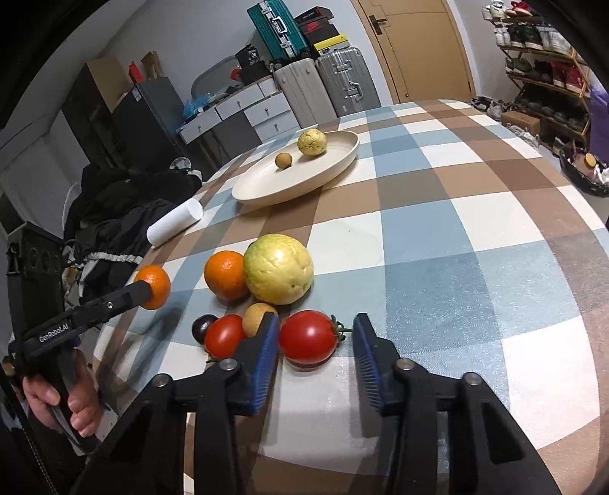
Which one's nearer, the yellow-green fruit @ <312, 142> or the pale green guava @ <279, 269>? Going with the pale green guava.
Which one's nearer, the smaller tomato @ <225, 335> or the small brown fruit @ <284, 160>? Going with the smaller tomato.
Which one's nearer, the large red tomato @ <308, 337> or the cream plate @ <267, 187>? Going with the large red tomato.
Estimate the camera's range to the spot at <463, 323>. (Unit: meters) Approximately 0.112m.
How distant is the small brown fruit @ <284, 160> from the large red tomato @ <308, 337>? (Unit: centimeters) Around 32.7cm, point to point.
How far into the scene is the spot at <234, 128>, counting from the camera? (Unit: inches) The depth is 79.6in.
